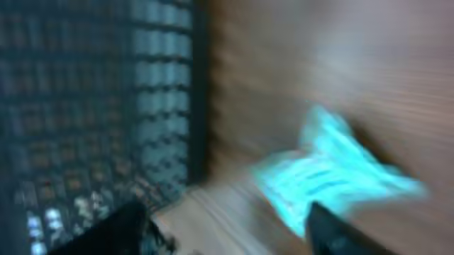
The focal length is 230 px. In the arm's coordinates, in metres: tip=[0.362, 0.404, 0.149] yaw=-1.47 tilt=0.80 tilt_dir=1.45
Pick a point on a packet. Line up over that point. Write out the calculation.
Packet: pixel (333, 178)
Going straight down, the gripper lands at: (345, 138)
Offset right in the picture ≈ -0.001 m
Offset up in the picture ≈ -0.034 m
Picture right, in the arm's axes = (cos(yaw), sin(yaw)) = (cos(-1.47), sin(-1.47)) = (0.101, -0.995)
Picture up, in the arm's axes = (-sin(yaw), cos(yaw)) = (0.995, 0.101)
Move = offset right * picture right + offset up * picture up = -0.001 * (0.101, -0.995) + (-0.034) * (0.995, 0.101) = (-0.034, -0.002) m
Target = tip + move = (0.362, 0.404) + (-0.034, -0.002) = (0.328, 0.402) m
Distance to move = sqrt((-0.034)^2 + (-0.002)^2) = 0.034 m
Already lined up (within 0.02 m)? 0.034 >= 0.02, so no
